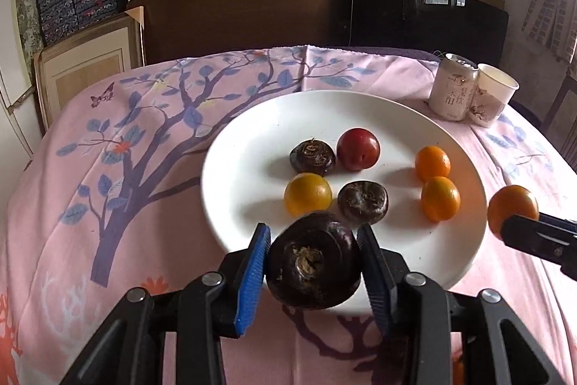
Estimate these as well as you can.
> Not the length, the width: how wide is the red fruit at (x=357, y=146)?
4.1 centimeters.
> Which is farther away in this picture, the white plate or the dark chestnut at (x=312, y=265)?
The white plate.
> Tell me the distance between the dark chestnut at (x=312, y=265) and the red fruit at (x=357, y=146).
14.7 centimeters.
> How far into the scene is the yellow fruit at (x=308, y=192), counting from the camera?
18.7 centimeters.
